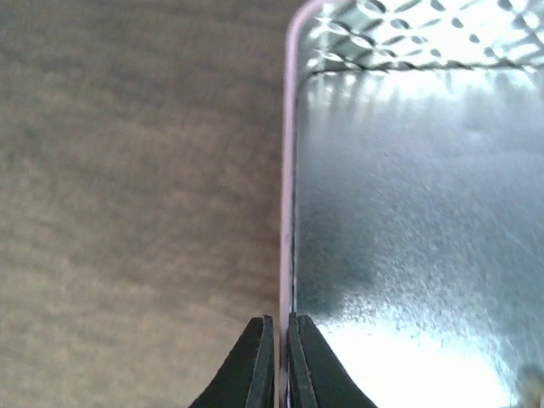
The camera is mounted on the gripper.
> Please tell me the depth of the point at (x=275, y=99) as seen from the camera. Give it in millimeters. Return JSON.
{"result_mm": 139}
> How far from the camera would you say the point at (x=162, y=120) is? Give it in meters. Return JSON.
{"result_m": 0.143}
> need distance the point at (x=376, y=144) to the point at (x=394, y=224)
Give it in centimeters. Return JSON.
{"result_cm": 3.0}
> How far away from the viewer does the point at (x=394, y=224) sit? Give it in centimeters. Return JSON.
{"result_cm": 12.7}
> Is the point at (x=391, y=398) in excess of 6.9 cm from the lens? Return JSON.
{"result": true}
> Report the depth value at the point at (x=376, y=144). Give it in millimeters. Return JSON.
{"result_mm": 128}
